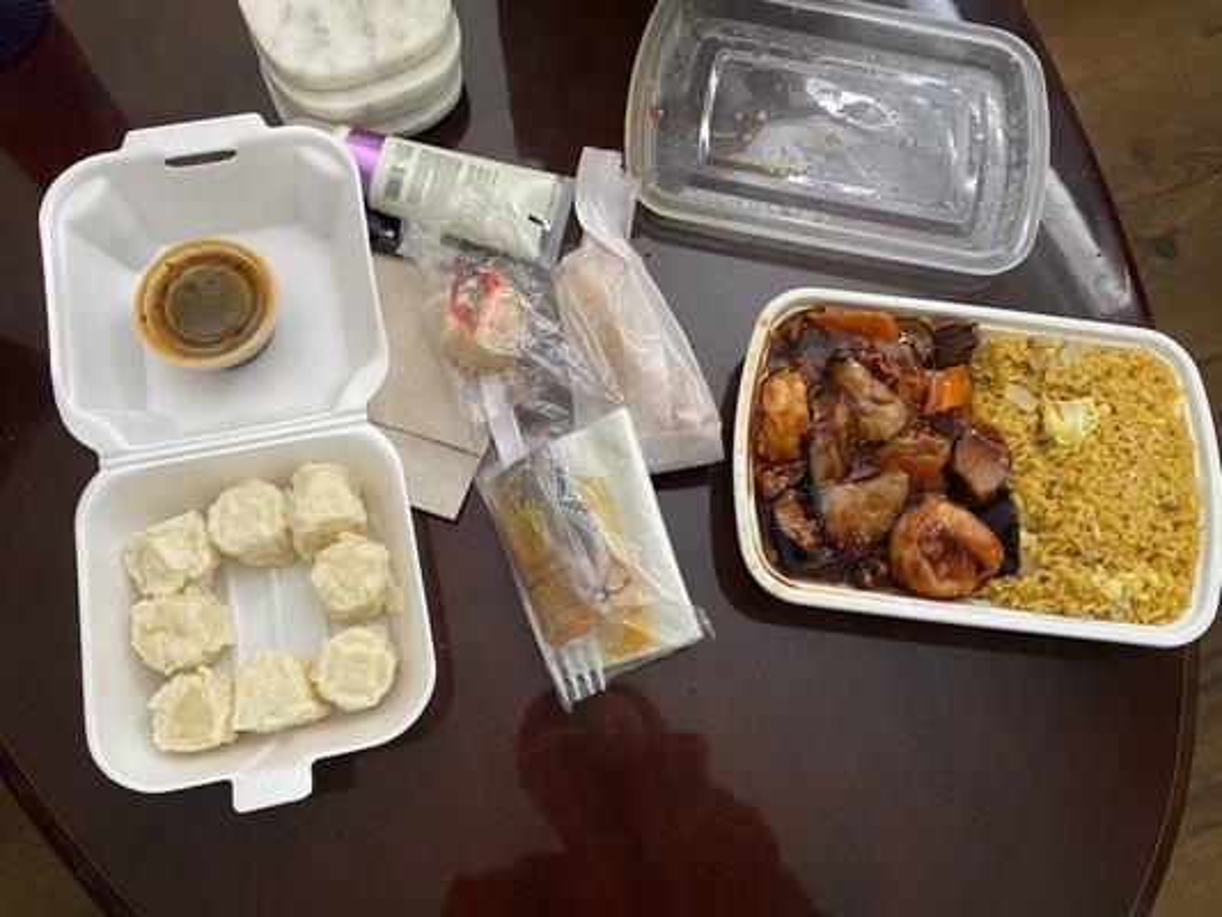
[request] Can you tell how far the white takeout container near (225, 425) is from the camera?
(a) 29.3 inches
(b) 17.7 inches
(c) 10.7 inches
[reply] a
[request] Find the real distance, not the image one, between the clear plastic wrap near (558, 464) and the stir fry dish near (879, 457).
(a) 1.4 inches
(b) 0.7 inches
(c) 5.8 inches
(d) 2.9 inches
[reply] c
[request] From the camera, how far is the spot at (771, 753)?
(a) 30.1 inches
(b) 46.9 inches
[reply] a
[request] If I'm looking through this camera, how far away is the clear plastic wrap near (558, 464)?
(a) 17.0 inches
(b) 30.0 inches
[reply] b
